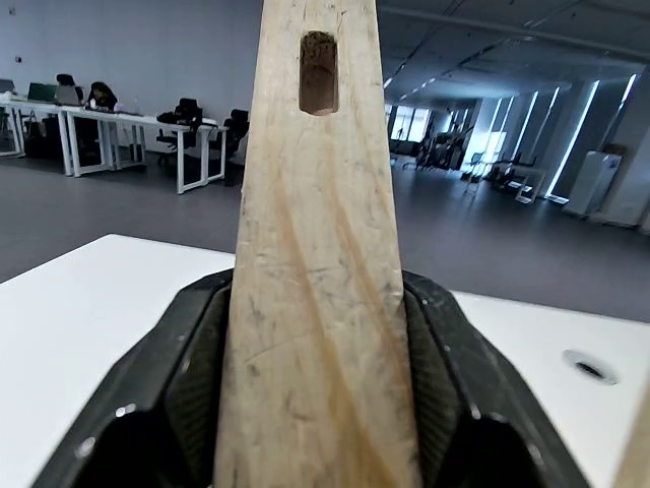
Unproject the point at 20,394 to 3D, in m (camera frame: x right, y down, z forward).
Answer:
(-0.228, 0.102, 0.228)

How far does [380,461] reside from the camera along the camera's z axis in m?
0.061

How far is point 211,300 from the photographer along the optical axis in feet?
0.227

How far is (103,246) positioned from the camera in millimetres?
462

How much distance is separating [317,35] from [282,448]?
0.366 ft

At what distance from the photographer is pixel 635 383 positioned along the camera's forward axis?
1.129 ft

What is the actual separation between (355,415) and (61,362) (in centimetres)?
30.9

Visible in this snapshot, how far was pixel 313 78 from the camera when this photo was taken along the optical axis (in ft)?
0.312

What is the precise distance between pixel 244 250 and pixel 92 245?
0.504 metres

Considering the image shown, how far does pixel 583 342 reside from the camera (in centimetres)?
41.1

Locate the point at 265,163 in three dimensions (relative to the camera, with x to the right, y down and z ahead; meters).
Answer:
(-0.015, -0.025, 0.081)

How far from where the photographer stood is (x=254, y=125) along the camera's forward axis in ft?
0.280

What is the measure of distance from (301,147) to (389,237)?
0.111ft

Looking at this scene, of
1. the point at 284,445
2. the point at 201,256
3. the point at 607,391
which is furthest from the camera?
the point at 201,256

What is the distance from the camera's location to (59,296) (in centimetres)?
34.0

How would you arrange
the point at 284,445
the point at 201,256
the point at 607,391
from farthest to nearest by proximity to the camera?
the point at 201,256 > the point at 607,391 > the point at 284,445

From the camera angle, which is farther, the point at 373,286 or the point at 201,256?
the point at 201,256

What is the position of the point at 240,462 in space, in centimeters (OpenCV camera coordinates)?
(-1.6, 4.0, 6.1)

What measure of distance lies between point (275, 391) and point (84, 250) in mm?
506

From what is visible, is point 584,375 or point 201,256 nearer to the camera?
point 584,375

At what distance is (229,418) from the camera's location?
0.063 meters
